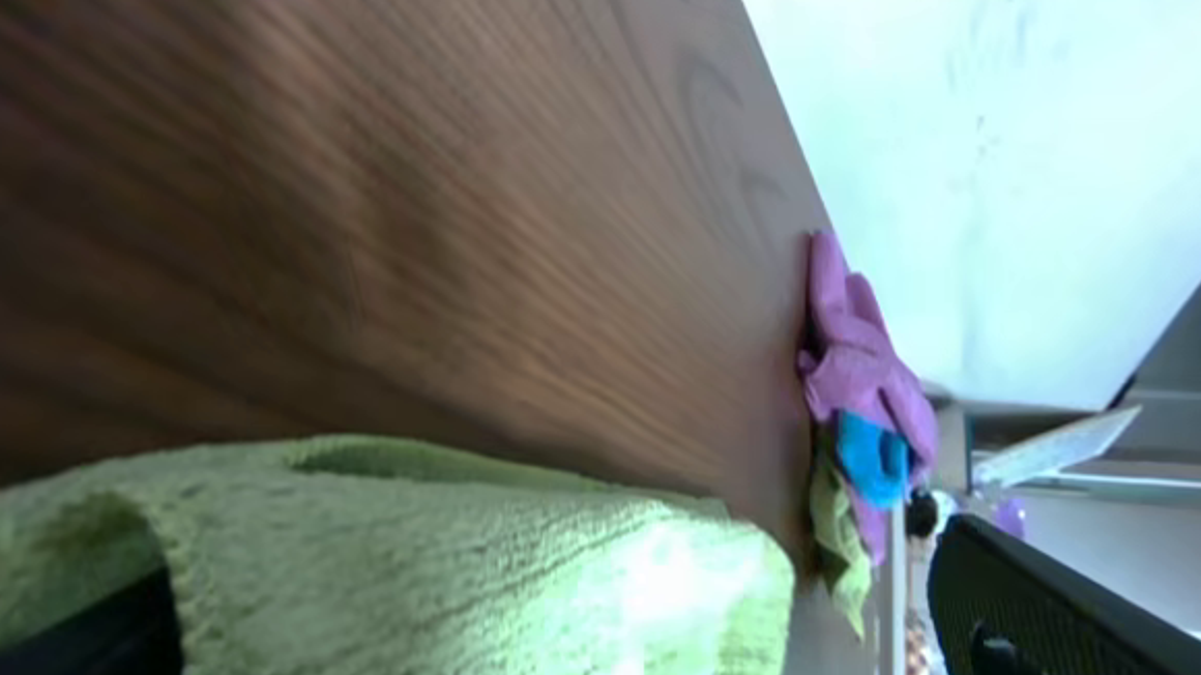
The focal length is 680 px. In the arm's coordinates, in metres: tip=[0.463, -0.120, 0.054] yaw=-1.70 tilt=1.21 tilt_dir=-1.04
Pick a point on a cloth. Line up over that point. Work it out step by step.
Cloth: at (862, 382)
Where the gripper would land: (299, 513)
Error right in the image ≈ 0.422 m
Error up in the image ≈ 0.044 m
Image right, in the arm's axes = (cos(yaw), sin(yaw)) = (cos(-1.70), sin(-1.70)) = (-0.129, -0.992)
Image up, in the arm's axes = (-sin(yaw), cos(yaw)) = (0.992, -0.129)
Move = error right × image right + error up × image up = 0.422 × (-0.129, -0.992) + 0.044 × (0.992, -0.129) = (-0.011, -0.424) m
Goal = tip + move = (0.463, -0.120) + (-0.011, -0.424) = (0.452, -0.544) m
Distance to move = √((-0.011)² + (-0.424)²) = 0.424 m
Lined up already (within 0.02 m)? 0.424 ≥ 0.02, so no
